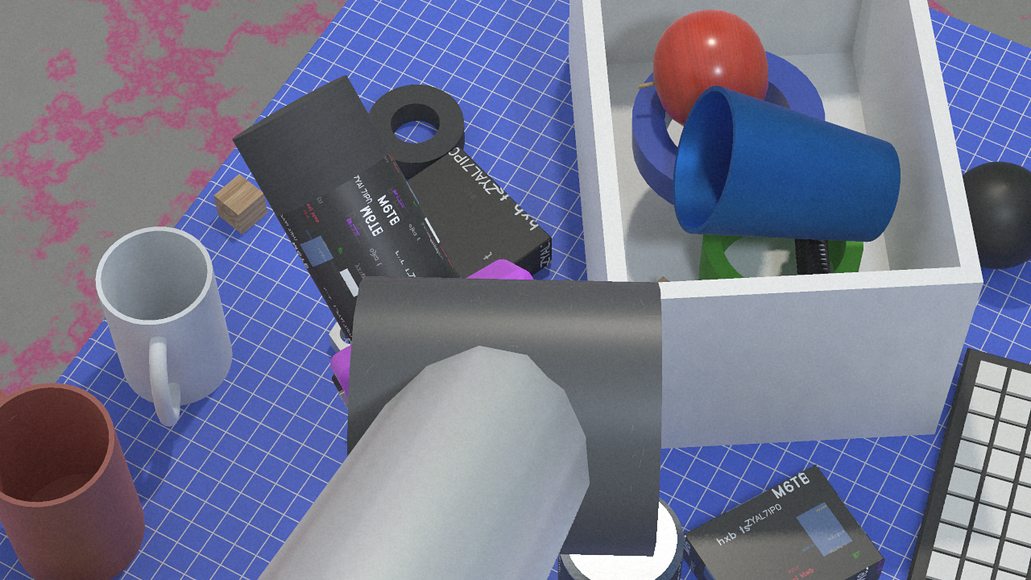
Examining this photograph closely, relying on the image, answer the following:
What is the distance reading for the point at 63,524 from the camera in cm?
118.4

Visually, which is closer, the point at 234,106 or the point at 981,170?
the point at 981,170

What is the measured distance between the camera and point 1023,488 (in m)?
1.26

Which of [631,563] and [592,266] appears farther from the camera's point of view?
[592,266]

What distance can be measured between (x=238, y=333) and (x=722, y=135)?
326mm

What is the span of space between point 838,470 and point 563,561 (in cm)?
23.4

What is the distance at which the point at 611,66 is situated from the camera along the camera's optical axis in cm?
145.0

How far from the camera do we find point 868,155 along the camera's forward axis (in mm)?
1223

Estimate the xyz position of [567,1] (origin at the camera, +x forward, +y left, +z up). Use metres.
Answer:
(1.484, -0.036, 0.197)

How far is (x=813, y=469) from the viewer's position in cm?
126.1

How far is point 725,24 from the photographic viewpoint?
4.141ft

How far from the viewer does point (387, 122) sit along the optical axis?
4.617 feet

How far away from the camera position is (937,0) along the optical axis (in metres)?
2.31

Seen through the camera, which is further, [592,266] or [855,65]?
[855,65]

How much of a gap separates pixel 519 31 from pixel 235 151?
211 mm

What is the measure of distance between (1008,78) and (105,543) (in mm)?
665

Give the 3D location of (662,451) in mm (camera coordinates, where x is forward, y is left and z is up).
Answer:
(1299, -88, -97)

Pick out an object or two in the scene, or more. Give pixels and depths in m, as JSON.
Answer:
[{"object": "block", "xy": [241, 204], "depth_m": 1.370}, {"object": "cup", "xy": [780, 173], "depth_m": 1.194}]
